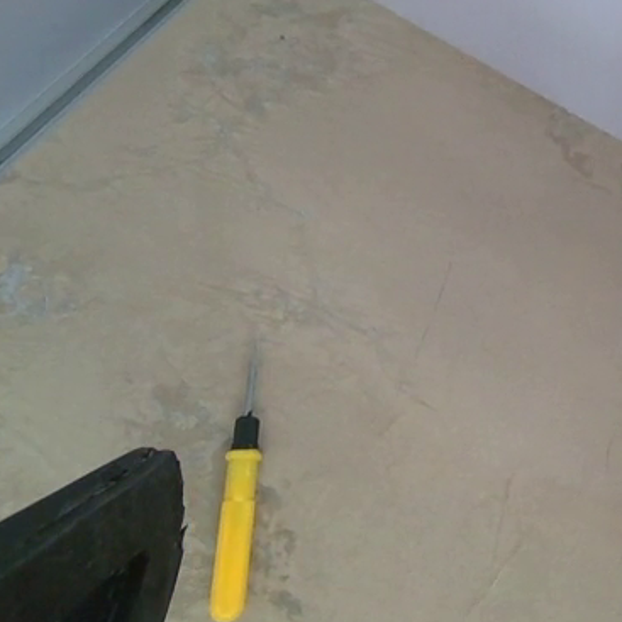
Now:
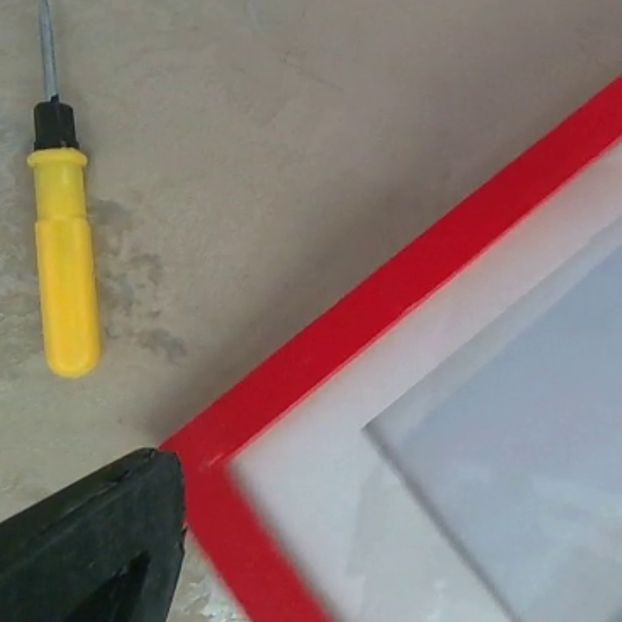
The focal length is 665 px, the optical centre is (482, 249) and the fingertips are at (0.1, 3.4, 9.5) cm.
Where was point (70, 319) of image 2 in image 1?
[231, 577]
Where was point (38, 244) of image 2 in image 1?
[221, 518]
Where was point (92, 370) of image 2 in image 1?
[236, 619]
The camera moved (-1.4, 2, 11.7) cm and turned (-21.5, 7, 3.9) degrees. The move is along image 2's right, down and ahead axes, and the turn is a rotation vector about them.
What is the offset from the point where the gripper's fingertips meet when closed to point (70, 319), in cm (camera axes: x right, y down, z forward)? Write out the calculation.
Same point in image 1: (231, 577)
Lens distortion: small
With the camera's turn undone = (231, 577) rotated by (21.5, -7, -3.9) degrees = (180, 330)
Parallax in x = 180 - 70 = 110 px
Pixels from centre = 180 - 482 = -302 px
Depth = (focal length · move right - pixels from centre · move ahead) / parallax = (665 · (-1.4) - (-302) · 11.7) / 110 = (-931 - (-3533.4)) / 110 = 2602.4 / 110 = 23.7 cm
Right of the camera ≈ -14.9 cm
Down from the camera ≈ 2.5 cm
Offset = (right, down, depth) - fingertips = (-14.9, 2.5, 23.7) - (0.1, 3.4, 9.5) = (-15.0, -0.9, 14.2) cm
If I closed now, would that point be between the fingertips? no
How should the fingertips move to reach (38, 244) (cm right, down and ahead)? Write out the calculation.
Same point in image 1: (221, 518)
Lens distortion: small
With the camera's turn undone = (221, 518) rotated by (21.5, -7, -3.9) degrees = (158, 281)
Parallax in x = 158 - 38 = 120 px
Pixels from centre = 158 - 482 = -324 px
Depth = (focal length · move right - pixels from centre · move ahead) / parallax = (665 · (-1.4) - (-324) · 11.7) / 120 = (-931 - (-3790.8)) / 120 = 2859.8 / 120 = 23.8 cm
Right of the camera ≈ -16.1 cm
Down from the camera ≈ -0.2 cm
Offset = (right, down, depth) - fingertips = (-16.1, -0.2, 23.8) - (0.1, 3.4, 9.5) = (-16.2, -3.6, 14.3) cm
If I closed now, would that point be between the fingertips? no
